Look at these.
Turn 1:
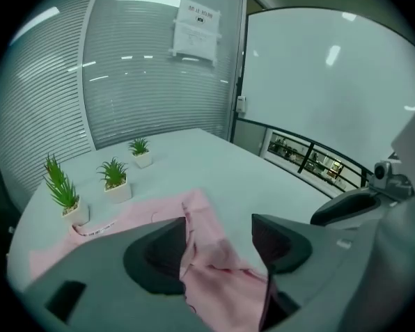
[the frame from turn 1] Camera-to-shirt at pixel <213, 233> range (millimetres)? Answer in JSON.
{"result_mm": 145}
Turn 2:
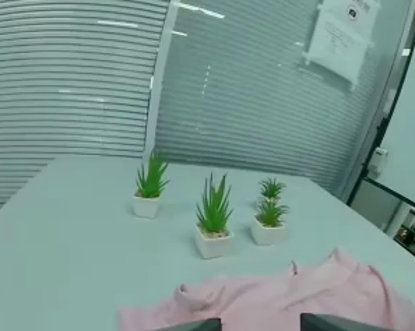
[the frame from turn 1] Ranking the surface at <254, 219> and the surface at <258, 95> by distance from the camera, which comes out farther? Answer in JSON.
{"result": "surface at <258, 95>"}
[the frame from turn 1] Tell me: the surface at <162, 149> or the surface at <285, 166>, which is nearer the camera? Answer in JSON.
{"result": "surface at <162, 149>"}
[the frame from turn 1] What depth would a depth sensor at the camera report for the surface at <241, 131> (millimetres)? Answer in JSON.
{"result_mm": 1259}
